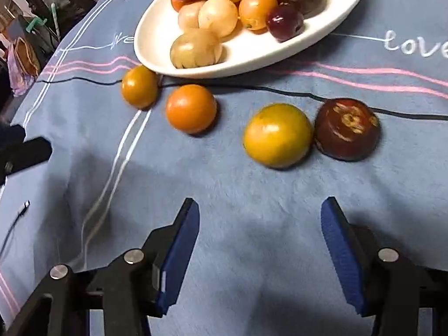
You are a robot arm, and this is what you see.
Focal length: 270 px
Interpolating halfway from the small orange seen at (190,105) toward the dark maroon blotched fruit seen at (286,22), is the new point to the right or left of where you started?
A. left B. right
B
Which way, right or left, would the dark maroon blotched fruit seen at (286,22) travel in the picture if someone kicked it straight at the small orange seen at (190,105)?
A. left B. right
A
